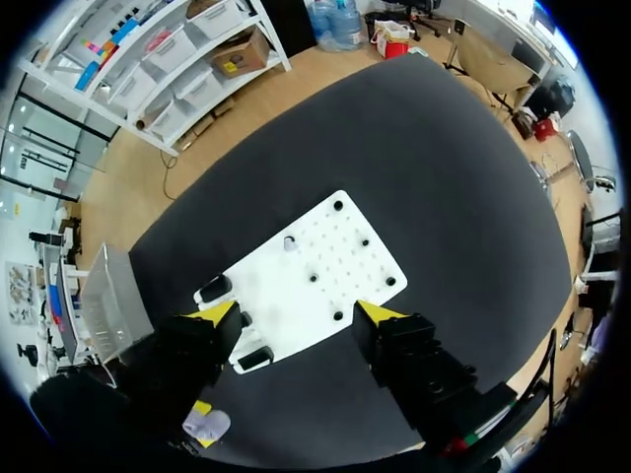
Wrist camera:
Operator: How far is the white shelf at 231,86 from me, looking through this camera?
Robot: 117.9 cm.
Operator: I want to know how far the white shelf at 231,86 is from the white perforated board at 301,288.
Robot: 152.9 cm.
